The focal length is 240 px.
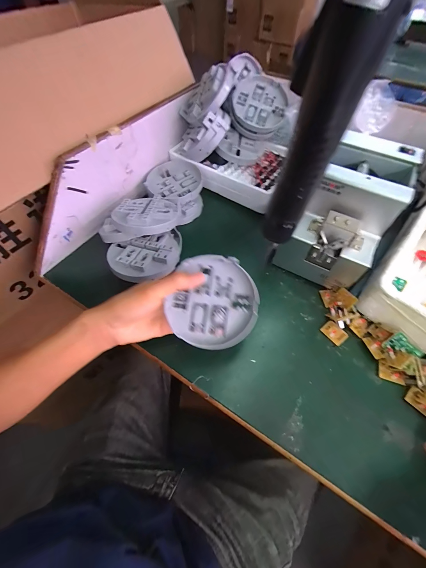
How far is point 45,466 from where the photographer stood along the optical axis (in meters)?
0.808

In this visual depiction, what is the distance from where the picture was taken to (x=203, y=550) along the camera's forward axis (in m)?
0.362

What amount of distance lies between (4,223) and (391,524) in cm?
61.3

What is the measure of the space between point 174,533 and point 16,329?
1.431 feet

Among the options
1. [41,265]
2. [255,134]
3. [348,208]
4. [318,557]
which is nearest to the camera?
[348,208]

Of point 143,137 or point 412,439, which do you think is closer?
point 412,439

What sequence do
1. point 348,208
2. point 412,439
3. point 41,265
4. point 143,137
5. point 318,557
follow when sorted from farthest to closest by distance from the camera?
point 318,557, point 143,137, point 41,265, point 348,208, point 412,439

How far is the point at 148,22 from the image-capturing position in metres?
0.401

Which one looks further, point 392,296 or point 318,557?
point 318,557

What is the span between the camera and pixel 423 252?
366 mm

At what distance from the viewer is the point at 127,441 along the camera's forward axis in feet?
1.449

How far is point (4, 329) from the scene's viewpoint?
0.450 metres

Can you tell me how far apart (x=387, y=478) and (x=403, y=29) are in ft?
5.699

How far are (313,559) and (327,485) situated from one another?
0.758 metres

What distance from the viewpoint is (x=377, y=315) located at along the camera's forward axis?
1.080 feet

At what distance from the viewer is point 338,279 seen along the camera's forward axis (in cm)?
35.3

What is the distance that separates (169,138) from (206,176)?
11.1cm

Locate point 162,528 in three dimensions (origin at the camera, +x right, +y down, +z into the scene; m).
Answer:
(-0.070, 0.341, 0.339)

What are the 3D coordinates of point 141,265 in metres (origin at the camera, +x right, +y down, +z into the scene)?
(-0.100, -0.027, 0.340)

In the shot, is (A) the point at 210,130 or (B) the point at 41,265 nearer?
(B) the point at 41,265

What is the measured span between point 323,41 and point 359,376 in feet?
1.102

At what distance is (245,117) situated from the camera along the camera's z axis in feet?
1.488

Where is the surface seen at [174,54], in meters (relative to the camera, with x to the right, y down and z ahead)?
(-0.085, -0.513, 0.543)
